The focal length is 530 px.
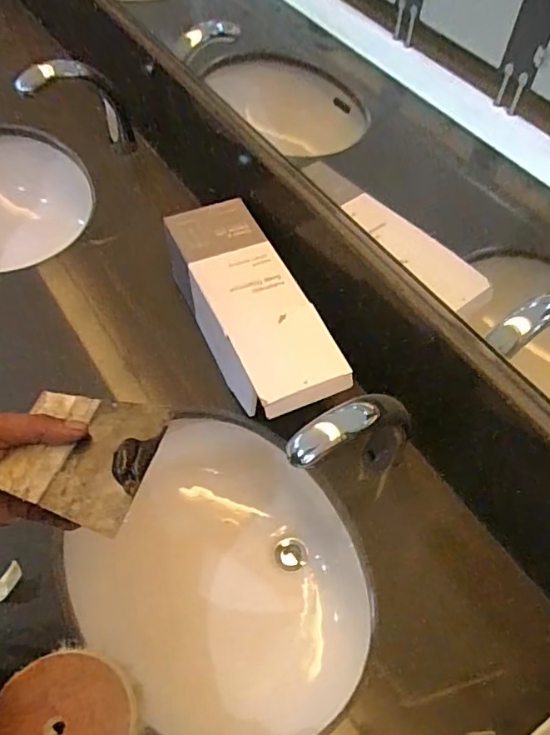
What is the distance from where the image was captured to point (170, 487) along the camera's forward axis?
783mm

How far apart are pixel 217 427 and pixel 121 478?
44.9cm

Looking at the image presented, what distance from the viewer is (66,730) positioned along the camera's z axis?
458 millimetres

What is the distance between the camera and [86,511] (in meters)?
0.343

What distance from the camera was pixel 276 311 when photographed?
700 mm

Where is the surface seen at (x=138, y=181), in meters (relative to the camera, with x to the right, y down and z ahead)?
(-0.281, -0.377, 1.162)

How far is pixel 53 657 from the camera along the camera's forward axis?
1.627ft

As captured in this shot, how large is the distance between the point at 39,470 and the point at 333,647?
55.2cm

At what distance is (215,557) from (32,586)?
266mm

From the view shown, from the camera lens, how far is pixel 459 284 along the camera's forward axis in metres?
0.745

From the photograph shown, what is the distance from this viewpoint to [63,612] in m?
0.597

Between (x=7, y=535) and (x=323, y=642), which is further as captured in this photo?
(x=323, y=642)

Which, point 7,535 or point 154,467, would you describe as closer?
point 7,535

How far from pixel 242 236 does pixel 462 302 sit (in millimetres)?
319

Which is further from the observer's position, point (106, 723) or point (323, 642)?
point (323, 642)

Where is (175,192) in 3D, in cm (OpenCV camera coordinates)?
(-20.6, -35.3, 115.9)

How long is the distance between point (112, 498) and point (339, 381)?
0.359 meters

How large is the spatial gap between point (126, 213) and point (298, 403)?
0.777 meters

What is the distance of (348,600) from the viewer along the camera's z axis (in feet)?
2.536

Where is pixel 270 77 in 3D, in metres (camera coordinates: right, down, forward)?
(-0.009, -0.693, 1.385)

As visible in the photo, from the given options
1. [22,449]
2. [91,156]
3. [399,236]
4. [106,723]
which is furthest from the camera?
[91,156]

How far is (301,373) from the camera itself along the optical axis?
0.650 metres

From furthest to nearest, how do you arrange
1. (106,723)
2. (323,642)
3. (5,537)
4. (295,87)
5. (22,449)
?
(295,87) → (323,642) → (5,537) → (106,723) → (22,449)
